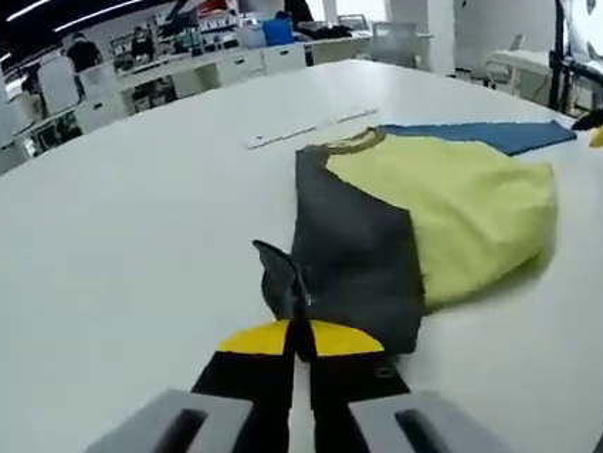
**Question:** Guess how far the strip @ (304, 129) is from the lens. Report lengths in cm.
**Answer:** From the viewpoint of this photo, the strip @ (304, 129) is 52.1 cm away.

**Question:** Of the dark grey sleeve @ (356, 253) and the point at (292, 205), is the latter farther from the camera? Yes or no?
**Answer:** yes

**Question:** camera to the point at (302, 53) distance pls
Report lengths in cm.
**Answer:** Measured from the camera, the point at (302, 53) is 228.8 cm away.

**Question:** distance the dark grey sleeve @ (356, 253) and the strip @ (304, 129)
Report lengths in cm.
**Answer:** As the crow flies, the dark grey sleeve @ (356, 253) to the strip @ (304, 129) is 33.9 cm.

